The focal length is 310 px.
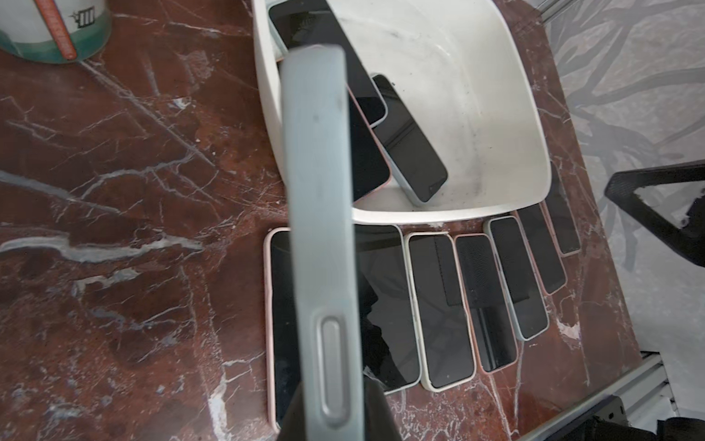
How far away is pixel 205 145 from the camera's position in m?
0.26

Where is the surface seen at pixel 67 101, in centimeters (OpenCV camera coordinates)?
(-20.4, -7.9, 21.2)

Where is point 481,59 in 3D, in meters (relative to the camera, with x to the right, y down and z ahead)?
(0.182, -0.214, 0.449)

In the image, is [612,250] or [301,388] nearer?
[301,388]

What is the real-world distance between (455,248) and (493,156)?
0.16m

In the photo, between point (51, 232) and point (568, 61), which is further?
point (568, 61)

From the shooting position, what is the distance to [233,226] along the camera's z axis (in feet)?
0.83

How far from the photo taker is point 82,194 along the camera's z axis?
8.02 inches

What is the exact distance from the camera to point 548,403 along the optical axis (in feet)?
1.35

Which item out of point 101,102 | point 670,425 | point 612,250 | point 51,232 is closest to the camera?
point 51,232

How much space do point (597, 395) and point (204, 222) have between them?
0.58m

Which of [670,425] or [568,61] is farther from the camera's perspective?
[568,61]

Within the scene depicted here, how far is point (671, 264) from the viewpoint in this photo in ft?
1.97

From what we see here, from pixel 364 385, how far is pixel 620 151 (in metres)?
0.81

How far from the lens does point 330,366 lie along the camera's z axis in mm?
52

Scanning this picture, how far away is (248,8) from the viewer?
31.1 cm

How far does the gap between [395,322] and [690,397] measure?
667mm

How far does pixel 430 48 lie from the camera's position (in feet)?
1.49

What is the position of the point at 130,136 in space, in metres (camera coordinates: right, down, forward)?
(-0.169, -0.060, 0.227)

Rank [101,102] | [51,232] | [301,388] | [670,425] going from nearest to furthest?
[301,388], [51,232], [101,102], [670,425]

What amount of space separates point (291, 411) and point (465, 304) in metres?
0.32

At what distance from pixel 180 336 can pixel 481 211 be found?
10.70 inches

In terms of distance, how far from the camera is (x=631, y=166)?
64.8cm
